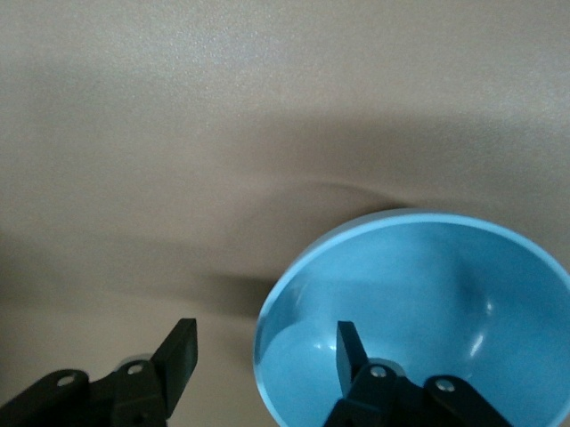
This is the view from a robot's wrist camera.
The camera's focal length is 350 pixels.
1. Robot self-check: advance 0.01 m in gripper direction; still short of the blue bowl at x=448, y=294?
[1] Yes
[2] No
[1] Yes
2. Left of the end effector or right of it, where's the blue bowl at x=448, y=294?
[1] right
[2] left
[1] right
